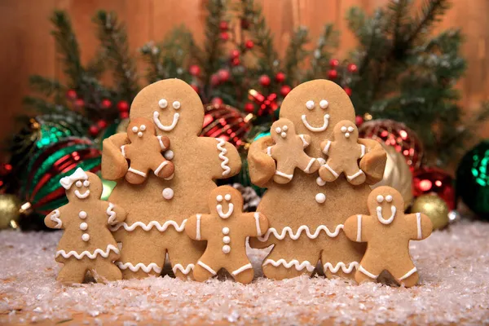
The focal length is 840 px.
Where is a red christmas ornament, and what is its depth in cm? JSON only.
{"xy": [395, 138], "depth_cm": 94.3}
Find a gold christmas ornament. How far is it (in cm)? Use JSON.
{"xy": [397, 174], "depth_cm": 85.9}
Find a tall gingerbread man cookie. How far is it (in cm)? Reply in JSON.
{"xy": [162, 195], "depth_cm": 67.0}
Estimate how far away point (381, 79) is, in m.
1.050
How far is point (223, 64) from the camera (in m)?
1.036
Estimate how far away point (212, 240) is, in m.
0.656
